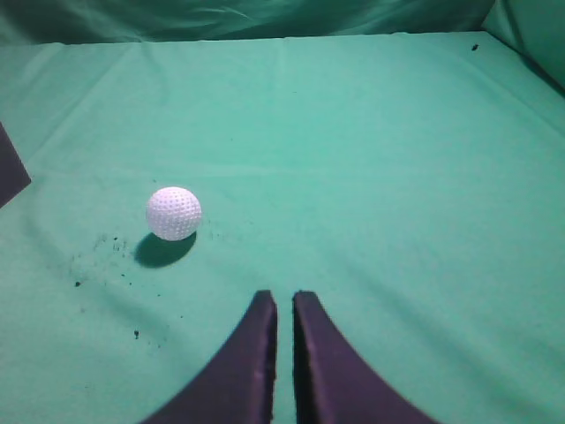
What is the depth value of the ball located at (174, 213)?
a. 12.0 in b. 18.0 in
a. 12.0 in
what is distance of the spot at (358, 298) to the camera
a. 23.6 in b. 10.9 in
b. 10.9 in
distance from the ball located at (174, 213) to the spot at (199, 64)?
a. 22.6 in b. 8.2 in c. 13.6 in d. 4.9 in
c. 13.6 in
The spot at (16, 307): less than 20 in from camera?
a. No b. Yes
b. Yes
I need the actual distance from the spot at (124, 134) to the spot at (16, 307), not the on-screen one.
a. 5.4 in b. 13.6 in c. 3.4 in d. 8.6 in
d. 8.6 in
